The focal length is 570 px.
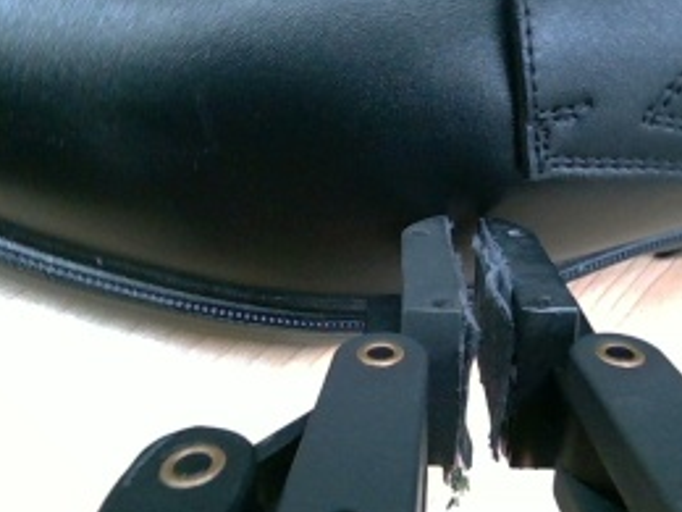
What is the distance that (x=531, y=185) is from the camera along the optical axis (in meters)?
0.10

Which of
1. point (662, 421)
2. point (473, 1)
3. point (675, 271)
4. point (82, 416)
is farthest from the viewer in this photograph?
point (675, 271)

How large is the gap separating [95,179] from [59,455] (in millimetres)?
54

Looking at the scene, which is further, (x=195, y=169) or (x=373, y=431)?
(x=195, y=169)

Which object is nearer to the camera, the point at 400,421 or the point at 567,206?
the point at 400,421

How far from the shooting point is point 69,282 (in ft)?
0.39

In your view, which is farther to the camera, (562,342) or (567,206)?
(567,206)

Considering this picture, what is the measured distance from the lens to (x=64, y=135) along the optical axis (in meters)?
0.10

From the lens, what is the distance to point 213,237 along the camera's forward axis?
0.351ft

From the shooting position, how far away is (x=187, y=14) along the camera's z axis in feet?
0.30

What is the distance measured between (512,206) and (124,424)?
88 mm

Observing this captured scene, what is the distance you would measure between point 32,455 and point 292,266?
6.1cm

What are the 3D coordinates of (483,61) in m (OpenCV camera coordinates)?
(0.023, -0.031, 0.089)

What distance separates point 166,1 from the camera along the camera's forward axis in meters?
0.09

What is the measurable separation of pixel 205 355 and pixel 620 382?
0.291ft

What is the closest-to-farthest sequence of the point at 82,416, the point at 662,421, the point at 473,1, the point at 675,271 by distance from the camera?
the point at 662,421 < the point at 473,1 < the point at 82,416 < the point at 675,271

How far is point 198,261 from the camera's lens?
0.361 feet

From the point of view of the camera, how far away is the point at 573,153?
0.10 m

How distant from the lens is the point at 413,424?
0.197 ft

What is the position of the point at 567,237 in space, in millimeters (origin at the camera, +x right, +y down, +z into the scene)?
(47, -4, 113)

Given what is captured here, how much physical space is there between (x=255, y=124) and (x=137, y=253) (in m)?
0.03

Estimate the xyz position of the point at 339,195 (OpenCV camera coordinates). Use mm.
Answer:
(0, -11, 102)

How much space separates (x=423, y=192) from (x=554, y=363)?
0.04 m
